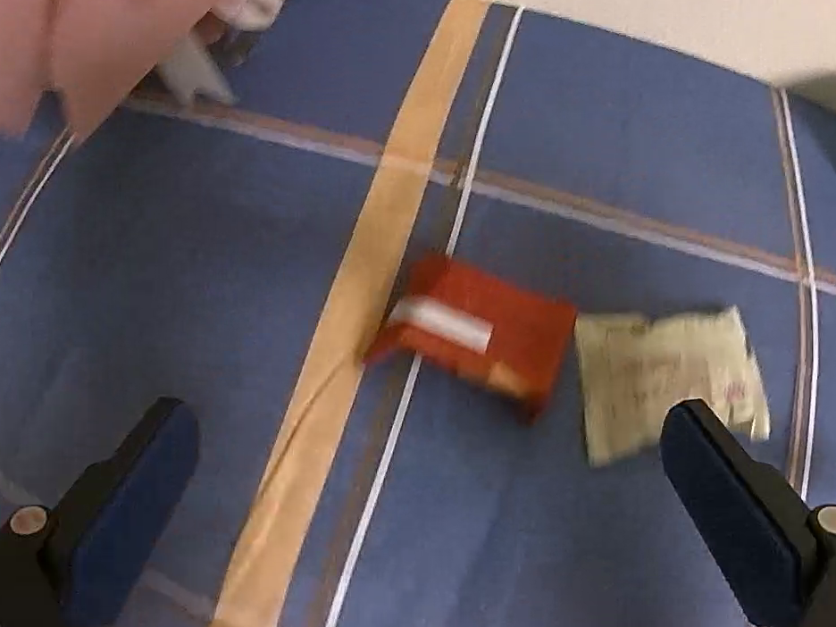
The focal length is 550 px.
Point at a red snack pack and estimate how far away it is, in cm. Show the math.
Pixel: (501, 336)
Endpoints: (395, 304), (559, 367)
Size in pixels = sqrt((559 - 395)^2 + (367 - 304)^2) = 176 px
Physical size ≈ 7.0 cm
Depth = focal length * physical size / size in pixels = 550 * 7.0 / 176 = 21.9 cm
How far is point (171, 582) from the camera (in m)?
0.175
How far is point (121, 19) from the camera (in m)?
0.172
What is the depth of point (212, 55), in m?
0.298
